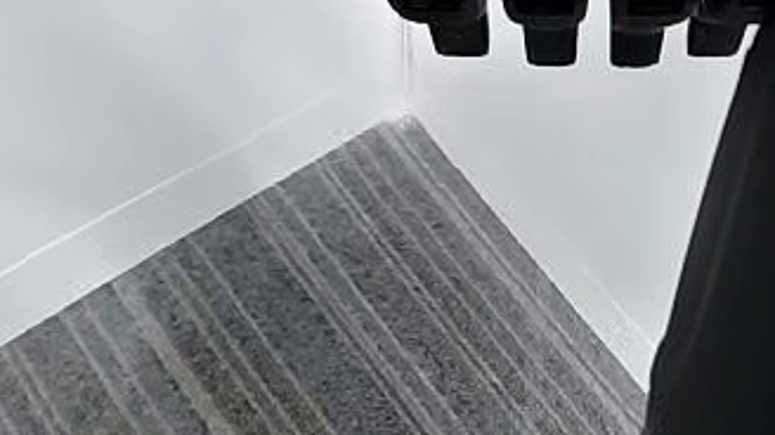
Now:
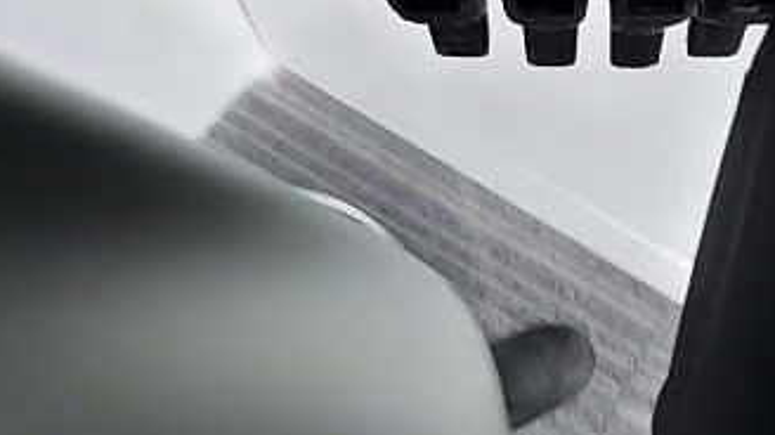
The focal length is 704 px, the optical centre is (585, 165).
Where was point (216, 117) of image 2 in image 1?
[339, 144]
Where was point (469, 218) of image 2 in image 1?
[534, 318]
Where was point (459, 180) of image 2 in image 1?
[537, 277]
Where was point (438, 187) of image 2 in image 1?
[515, 277]
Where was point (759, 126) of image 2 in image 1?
on the gripper
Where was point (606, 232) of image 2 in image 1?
hidden
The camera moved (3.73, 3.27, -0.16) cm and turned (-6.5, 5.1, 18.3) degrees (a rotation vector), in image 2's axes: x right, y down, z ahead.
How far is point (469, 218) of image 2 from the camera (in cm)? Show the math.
Match in image 1: (534, 318)
Lens distortion: small
Without the rotation = (534, 318) rotated by (6.5, -5.1, -18.3) degrees = (511, 256)
Shift in x = 511 − 469 = 42 px
Pixels from centre = 511 − 585 = -74 px
Depth = (focal length × move right − pixels from centre × move ahead) ÷ shift = (704 × 3.73 − (-74) × (-0.16)) ÷ 42 = (2625.92 − 11.84) ÷ 42 = 2614.08 ÷ 42 = 62.2 cm
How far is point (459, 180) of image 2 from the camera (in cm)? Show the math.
Match in image 1: (537, 277)
Lens distortion: small
Without the rotation = (537, 277) rotated by (6.5, -5.1, -18.3) degrees = (500, 217)
Shift in x = 500 − 459 = 41 px
Pixels from centre = 500 − 585 = -85 px
Depth = (focal length × move right − pixels from centre × move ahead) ÷ shift = (704 × 3.73 − (-85) × (-0.16)) ÷ 41 = (2625.92 − 13.6) ÷ 41 = 2612.32 ÷ 41 = 63.7 cm
